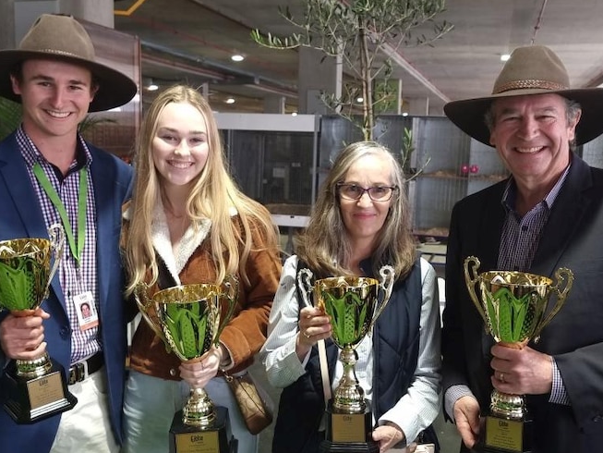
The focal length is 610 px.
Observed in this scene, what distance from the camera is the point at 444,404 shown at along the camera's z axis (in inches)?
60.9

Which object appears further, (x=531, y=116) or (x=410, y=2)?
(x=410, y=2)

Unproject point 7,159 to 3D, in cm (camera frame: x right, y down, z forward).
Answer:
(-75, -17, 156)

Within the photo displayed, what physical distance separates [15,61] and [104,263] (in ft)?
1.99

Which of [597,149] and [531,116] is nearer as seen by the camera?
[531,116]

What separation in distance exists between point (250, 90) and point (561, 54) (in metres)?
9.96

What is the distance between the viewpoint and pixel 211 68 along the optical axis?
577 inches

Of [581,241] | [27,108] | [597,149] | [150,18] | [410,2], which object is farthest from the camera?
[150,18]

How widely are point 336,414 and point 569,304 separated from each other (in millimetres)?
574

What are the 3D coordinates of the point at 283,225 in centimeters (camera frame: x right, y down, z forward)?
(-17, -1, 605)

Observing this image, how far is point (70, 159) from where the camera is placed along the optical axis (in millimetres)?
1683

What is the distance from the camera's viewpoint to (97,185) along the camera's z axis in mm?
1695

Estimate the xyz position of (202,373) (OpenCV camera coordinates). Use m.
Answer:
(-0.24, 0.36, 1.47)

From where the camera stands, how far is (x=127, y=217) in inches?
68.7

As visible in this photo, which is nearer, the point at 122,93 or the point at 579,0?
the point at 122,93

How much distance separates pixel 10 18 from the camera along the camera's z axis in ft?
12.6

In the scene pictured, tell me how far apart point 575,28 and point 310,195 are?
5738mm

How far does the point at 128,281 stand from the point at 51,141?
43cm

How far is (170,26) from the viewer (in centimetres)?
1011

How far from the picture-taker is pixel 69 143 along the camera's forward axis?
1669 mm

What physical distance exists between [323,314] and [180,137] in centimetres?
62

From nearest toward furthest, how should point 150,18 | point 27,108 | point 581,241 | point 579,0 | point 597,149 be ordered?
point 581,241, point 27,108, point 597,149, point 579,0, point 150,18

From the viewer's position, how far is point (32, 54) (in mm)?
1579
